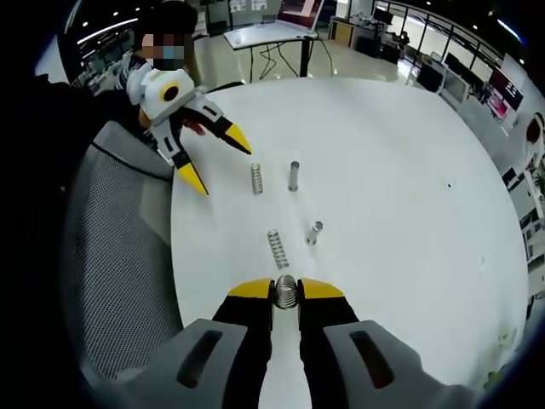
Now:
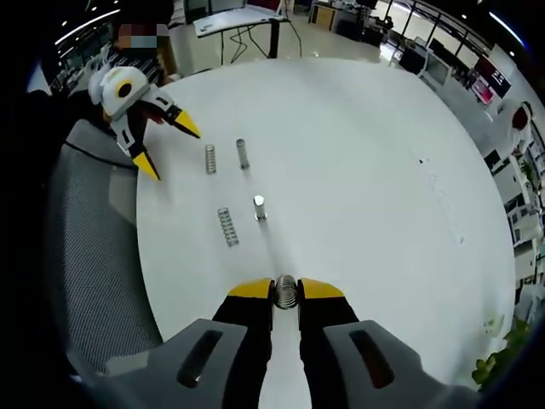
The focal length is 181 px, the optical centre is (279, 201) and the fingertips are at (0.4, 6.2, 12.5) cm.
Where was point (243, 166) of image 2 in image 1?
[291, 188]
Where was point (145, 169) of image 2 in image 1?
[191, 181]
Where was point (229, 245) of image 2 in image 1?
[279, 267]
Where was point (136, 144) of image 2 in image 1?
[181, 153]
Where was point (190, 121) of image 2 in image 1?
[241, 135]
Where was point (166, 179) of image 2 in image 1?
[210, 194]
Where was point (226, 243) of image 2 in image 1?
[277, 265]
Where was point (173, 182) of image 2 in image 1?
[214, 198]
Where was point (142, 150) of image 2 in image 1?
[188, 160]
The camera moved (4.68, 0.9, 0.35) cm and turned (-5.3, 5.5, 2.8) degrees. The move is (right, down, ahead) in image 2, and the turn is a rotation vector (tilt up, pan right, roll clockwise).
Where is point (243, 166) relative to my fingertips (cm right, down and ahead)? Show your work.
Same point in image 1: (291, 188)
Lens distortion: small
Corrected for the turn = (291, 188) rotated by (5.3, -5.5, -2.8) degrees = (273, 171)
Disparity in x = 273 − 243 = 30 px
Pixels from centre = 273 − 279 = -6 px
Depth = (focal length × move right − pixels from centre × move ahead) / disparity = (181 × 4.68 − (-6) × 0.35) / 30 = (847.08 − (-2.1)) / 30 = 849.18 / 30 = 28.3 cm
Right of the camera ≈ -5.7 cm
Down from the camera ≈ -5.7 cm
Offset = (right, down, depth) − fingertips = (-5.7, -5.7, 28.3) − (0.4, 6.2, 12.5) = (-6.1, -11.9, 15.8) cm
If I closed now, would that point be between the fingertips? no
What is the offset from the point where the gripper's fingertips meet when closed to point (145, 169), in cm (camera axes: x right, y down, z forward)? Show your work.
Same point in image 1: (191, 181)
Lens distortion: too large to triangulate
Depth ≈ 19.4 cm
Right of the camera ≈ -18.3 cm
Down from the camera ≈ -4.5 cm
Offset = (right, down, depth) − fingertips = (-18.3, -4.5, 19.4) − (0.4, 6.2, 12.5) = (-18.7, -10.7, 6.9) cm
If I closed now, would that point be between the fingertips? no
